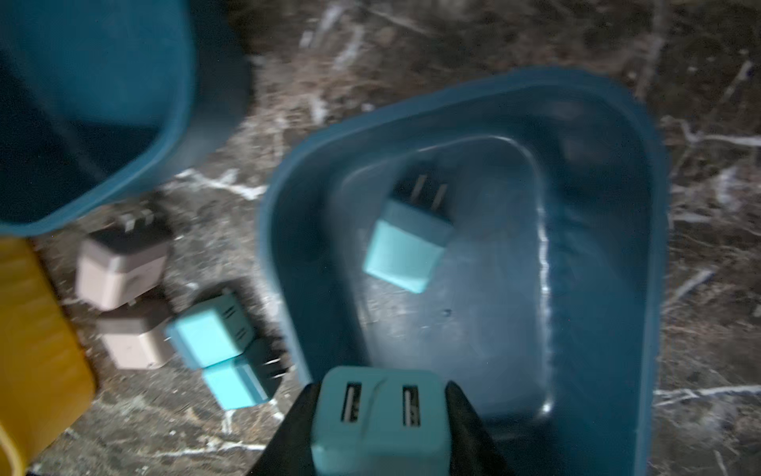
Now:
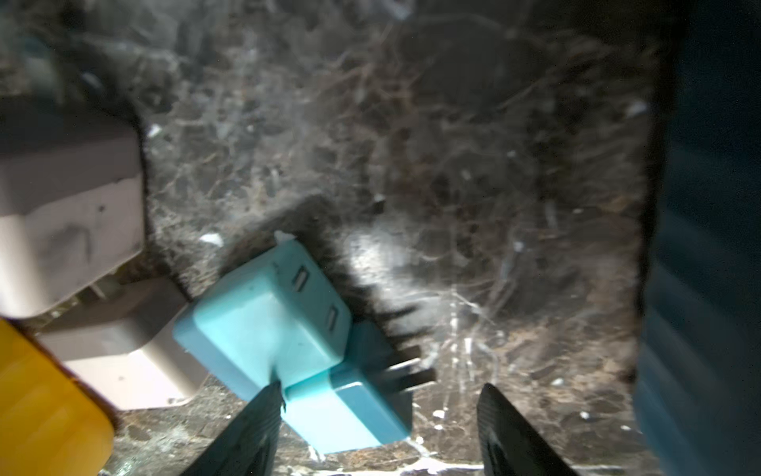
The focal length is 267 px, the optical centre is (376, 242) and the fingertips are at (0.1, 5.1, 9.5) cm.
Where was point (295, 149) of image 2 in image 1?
[238, 257]
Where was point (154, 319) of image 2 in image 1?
[154, 320]
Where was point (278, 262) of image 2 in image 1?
[221, 302]
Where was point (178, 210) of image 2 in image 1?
[180, 270]
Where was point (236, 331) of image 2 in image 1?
[193, 332]
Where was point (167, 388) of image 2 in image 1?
[149, 358]
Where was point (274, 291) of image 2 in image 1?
[215, 316]
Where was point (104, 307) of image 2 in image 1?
[131, 310]
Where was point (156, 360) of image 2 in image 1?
[149, 342]
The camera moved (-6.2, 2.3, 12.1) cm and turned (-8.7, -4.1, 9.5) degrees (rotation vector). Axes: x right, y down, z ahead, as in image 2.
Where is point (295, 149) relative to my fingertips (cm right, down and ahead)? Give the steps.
In image 1: (238, 257)
Lens distortion: small, but non-square pixels can throw off triangulation
Depth ≈ 8.3 cm
Right of the camera ≈ -2.5 cm
Down from the camera ≈ -2.7 cm
Offset = (right, down, depth) − fingertips = (-2.5, -2.7, 8.3) − (0.1, 5.1, 9.5) = (-2.6, -7.8, -1.2) cm
Between the fingers? no
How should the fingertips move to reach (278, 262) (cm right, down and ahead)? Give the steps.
In image 1: (221, 302)
Lens distortion: small, but non-square pixels can throw off triangulation
Depth ≈ 8.3 cm
Right of the camera = (x − centre x) × depth ÷ focal length = (278 − 376) × 8.3 ÷ 267 = -3.0 cm
Down from the camera = (y − centre y) × depth ÷ focal length = (262 − 242) × 8.3 ÷ 267 = 0.6 cm
Offset = (right, down, depth) − fingertips = (-3.0, 0.6, 8.3) − (0.1, 5.1, 9.5) = (-3.1, -4.5, -1.2) cm
Between the fingers? no
